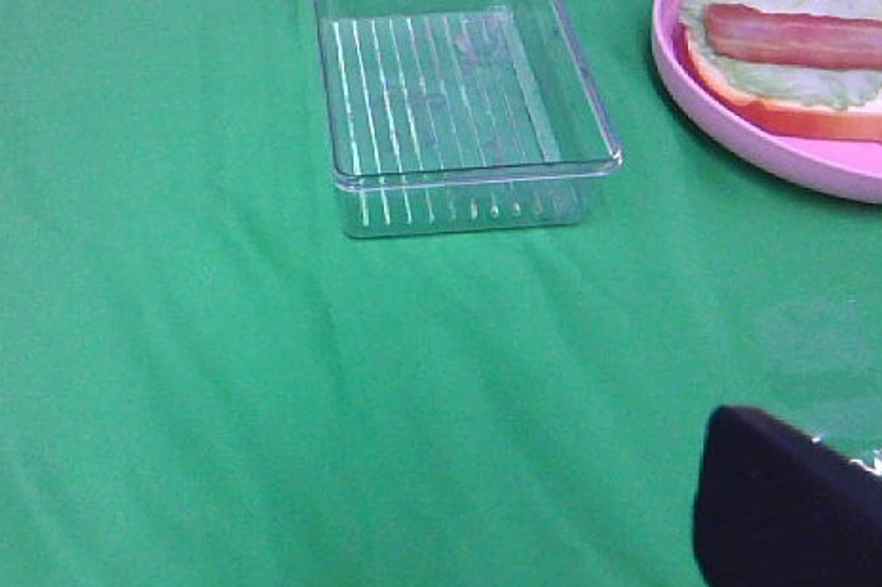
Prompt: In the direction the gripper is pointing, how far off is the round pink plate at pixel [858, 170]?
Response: The round pink plate at pixel [858, 170]: 32.6 cm.

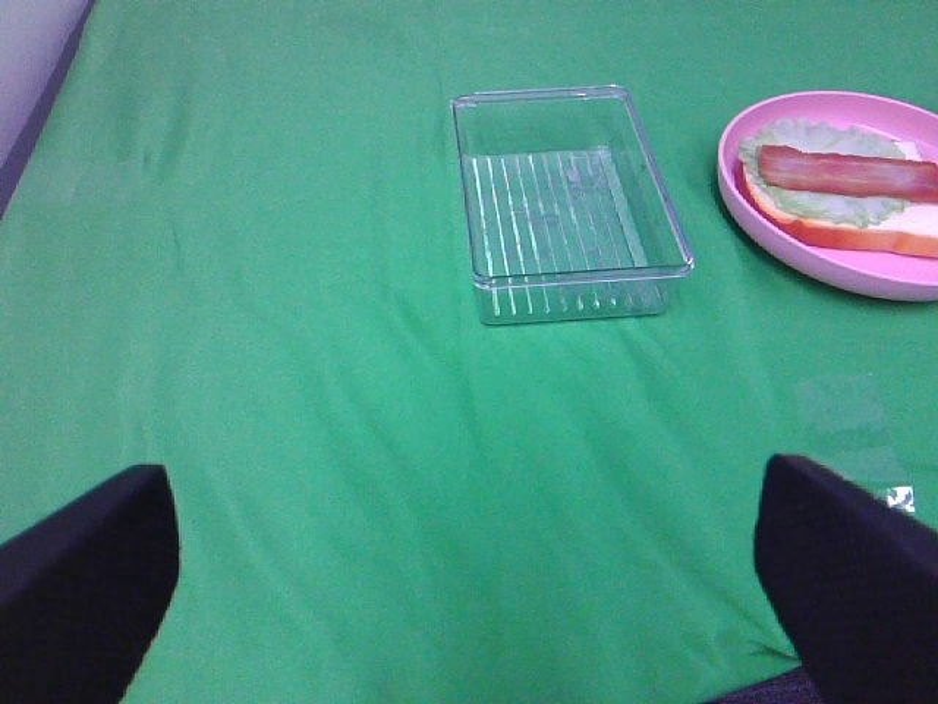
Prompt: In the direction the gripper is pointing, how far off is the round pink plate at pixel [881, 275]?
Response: The round pink plate at pixel [881, 275]: 32.6 cm.

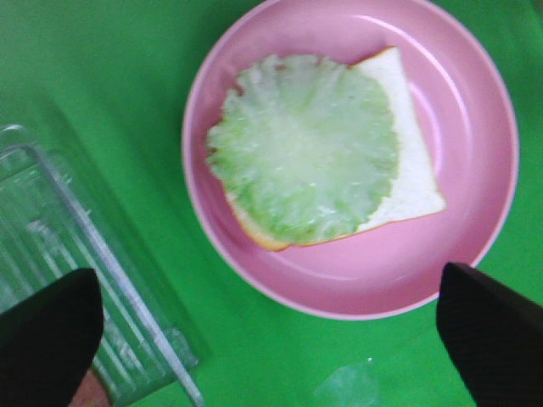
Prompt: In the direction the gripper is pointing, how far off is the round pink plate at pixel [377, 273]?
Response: The round pink plate at pixel [377, 273]: 14.3 cm.

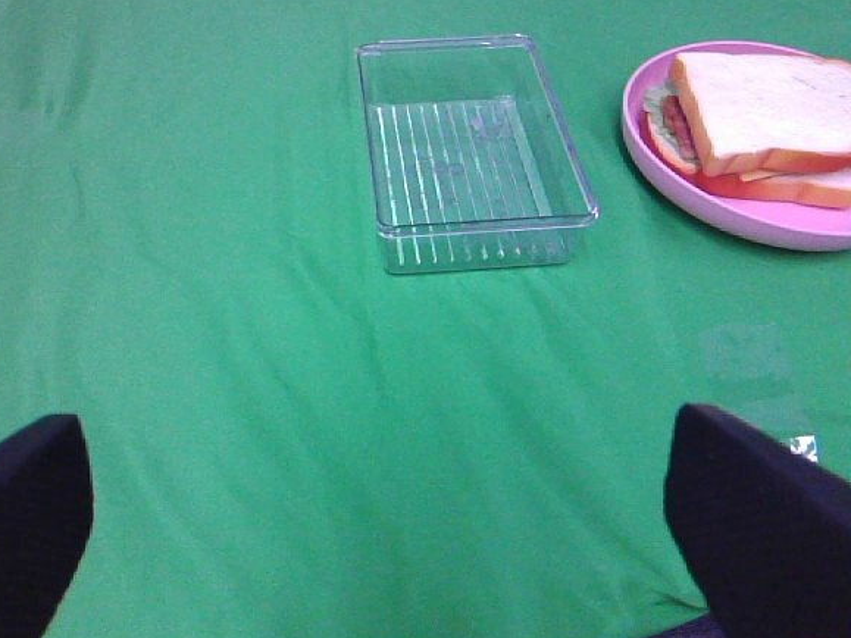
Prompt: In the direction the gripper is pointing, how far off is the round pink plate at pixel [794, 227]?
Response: The round pink plate at pixel [794, 227]: 32.7 cm.

